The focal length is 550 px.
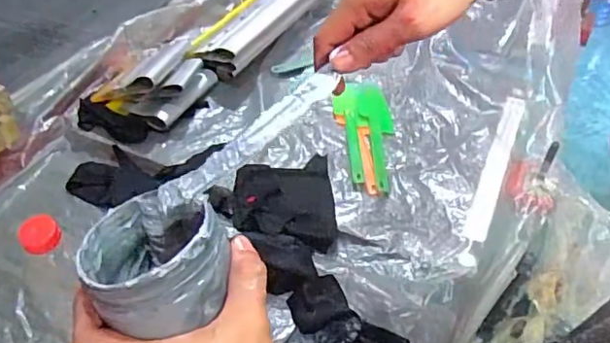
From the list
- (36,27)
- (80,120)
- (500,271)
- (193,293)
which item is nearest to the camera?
(193,293)

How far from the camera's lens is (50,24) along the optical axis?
44.78 inches

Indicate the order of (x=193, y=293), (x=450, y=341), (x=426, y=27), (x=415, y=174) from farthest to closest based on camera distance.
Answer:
(x=415, y=174)
(x=450, y=341)
(x=426, y=27)
(x=193, y=293)

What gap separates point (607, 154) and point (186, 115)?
6.048 feet

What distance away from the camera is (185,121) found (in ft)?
2.994

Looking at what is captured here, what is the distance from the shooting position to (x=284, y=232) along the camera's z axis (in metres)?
0.735

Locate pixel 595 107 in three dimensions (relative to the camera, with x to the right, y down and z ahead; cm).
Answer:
(120.2, -26.5, 231.9)

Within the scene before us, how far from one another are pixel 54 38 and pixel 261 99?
49.1 centimetres

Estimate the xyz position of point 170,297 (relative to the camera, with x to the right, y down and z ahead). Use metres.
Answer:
(-0.076, 0.071, 0.306)

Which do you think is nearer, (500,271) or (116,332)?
(116,332)

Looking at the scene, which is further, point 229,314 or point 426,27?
point 426,27

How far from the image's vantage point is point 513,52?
102.7 centimetres

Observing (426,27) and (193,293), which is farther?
(426,27)

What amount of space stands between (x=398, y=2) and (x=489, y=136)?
0.559 m

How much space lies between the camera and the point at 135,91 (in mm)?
872

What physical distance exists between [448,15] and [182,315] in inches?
10.09

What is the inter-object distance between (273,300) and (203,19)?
671 millimetres

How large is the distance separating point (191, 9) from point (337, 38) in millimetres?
791

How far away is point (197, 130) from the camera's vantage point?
90.2 centimetres

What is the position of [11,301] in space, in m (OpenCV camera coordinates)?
(-0.364, 0.161, 0.670)

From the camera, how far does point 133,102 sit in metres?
0.909

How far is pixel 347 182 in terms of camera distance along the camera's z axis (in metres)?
0.816

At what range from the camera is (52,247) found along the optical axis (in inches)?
18.20
